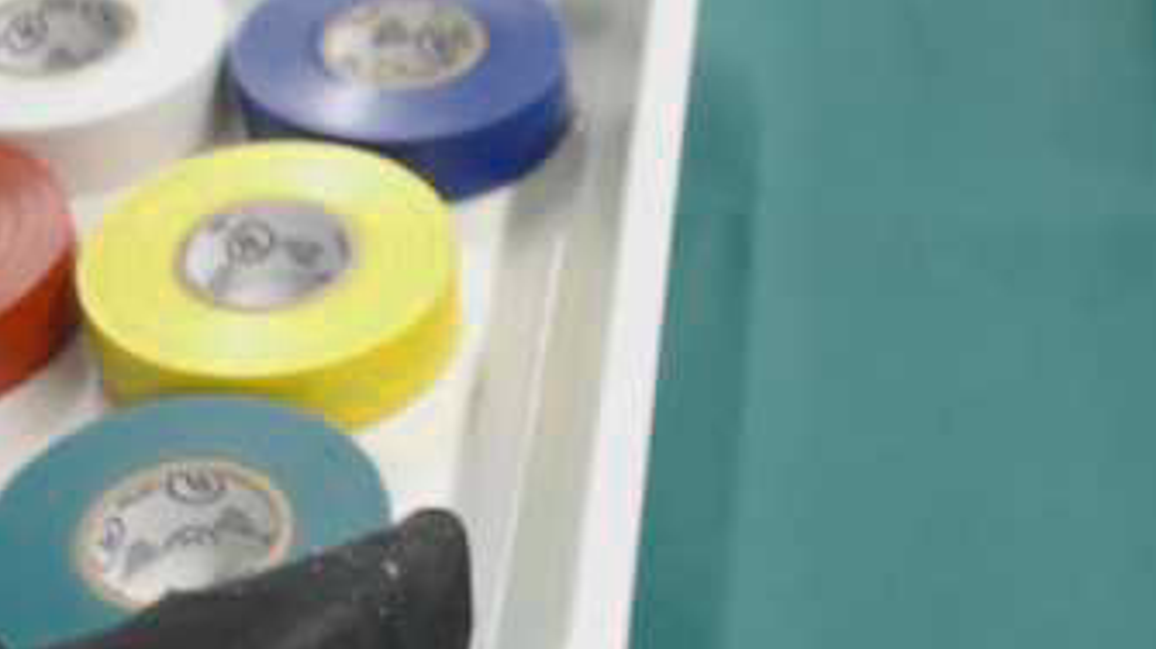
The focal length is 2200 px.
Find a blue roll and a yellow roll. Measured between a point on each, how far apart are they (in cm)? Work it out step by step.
Blue roll: pixel (426, 60), depth ≈ 49.6 cm
Yellow roll: pixel (288, 274), depth ≈ 46.8 cm
Difference in the image plane ≈ 5.7 cm
Depth difference = 49.6 - 46.8 = 2.8 cm
Straight-line distance = √(difference in the image plane² + depth difference²) = √(5.7² + 2.8²) = 6.4 cm
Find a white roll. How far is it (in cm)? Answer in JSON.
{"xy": [81, 50], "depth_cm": 50.9}
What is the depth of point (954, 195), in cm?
50.3
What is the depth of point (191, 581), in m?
0.405
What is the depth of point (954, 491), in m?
0.433
